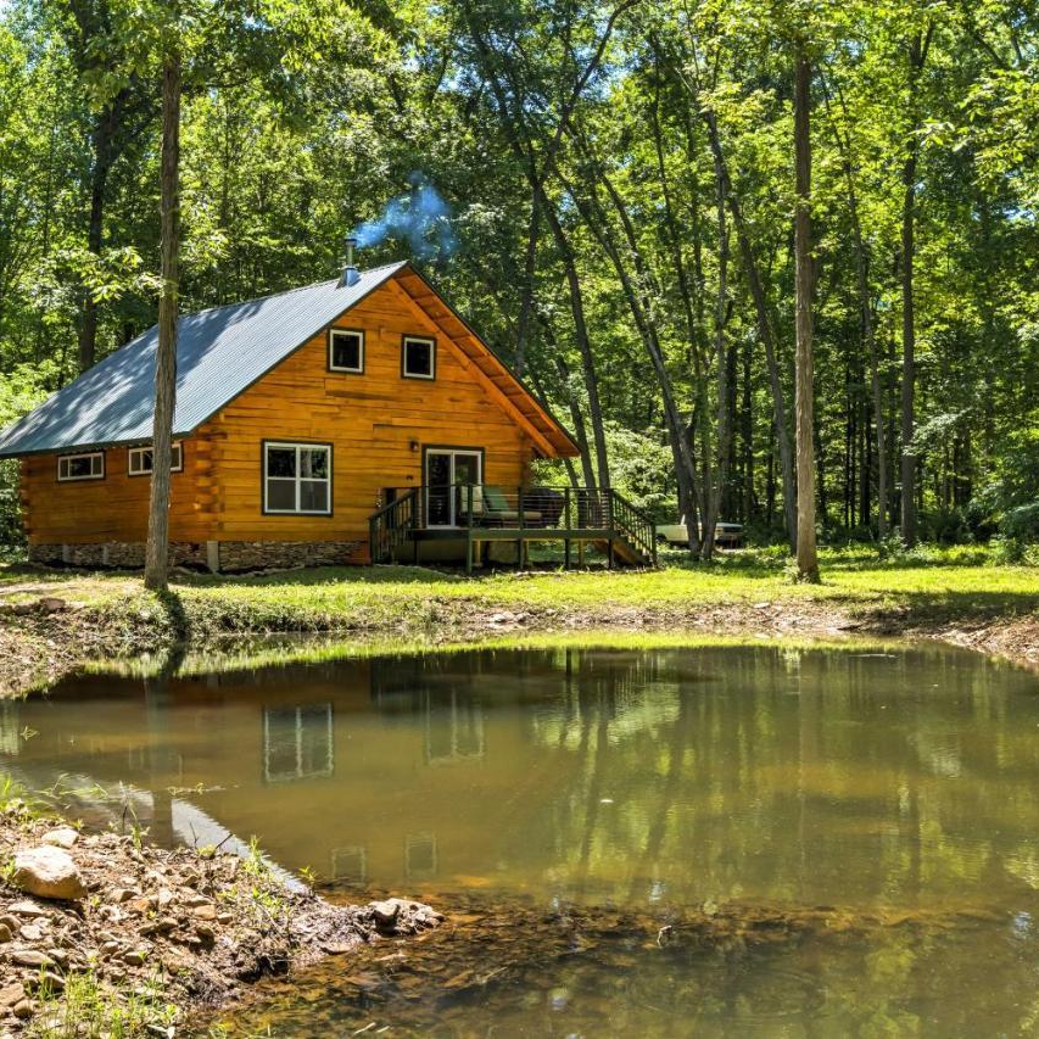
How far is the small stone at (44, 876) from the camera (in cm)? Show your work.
Endpoints: (12, 874), (81, 874)
Real span ≈ 24.8 cm
Span in the image = 81 - 12 = 69 px
Focal length ≈ 1160 px
Distance from the camera = focal length · real span / span in the image = 1160 · 24.8 / 69 = 416.9 cm
